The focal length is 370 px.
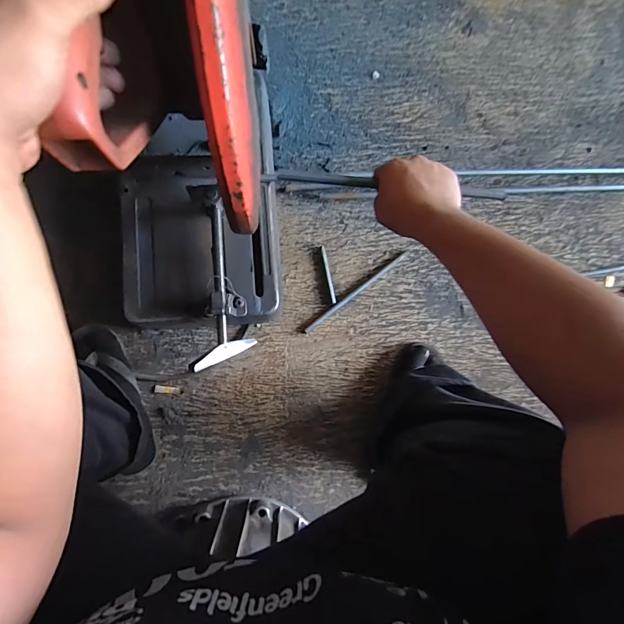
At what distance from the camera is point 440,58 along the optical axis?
76.4 cm

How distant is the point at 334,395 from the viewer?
0.682 metres

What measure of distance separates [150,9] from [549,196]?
0.764m

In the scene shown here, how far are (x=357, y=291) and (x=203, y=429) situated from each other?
376mm

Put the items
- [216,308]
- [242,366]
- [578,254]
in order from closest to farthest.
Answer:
[216,308] < [242,366] < [578,254]

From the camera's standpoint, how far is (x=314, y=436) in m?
0.671

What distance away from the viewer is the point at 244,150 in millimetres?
308

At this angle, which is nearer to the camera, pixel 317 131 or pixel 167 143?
pixel 167 143

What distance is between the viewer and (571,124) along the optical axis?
2.540 ft

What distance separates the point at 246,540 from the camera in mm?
554

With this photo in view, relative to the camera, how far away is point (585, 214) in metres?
0.751

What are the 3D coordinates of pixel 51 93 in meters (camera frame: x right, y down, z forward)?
(-0.135, -0.114, 0.191)

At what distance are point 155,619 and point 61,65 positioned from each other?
287mm

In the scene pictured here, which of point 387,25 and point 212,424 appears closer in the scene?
point 212,424

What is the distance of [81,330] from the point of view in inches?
24.35

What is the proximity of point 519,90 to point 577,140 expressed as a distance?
0.162 metres

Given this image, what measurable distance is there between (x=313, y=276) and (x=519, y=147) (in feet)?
1.670

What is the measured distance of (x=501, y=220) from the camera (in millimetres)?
743

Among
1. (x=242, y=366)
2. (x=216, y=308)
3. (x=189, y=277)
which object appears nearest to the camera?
(x=216, y=308)

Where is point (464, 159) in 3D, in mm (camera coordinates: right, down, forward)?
(309, -309, 744)

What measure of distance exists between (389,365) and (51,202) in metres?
0.641

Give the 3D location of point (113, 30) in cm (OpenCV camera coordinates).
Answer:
(-16.4, -23.3, 30.3)
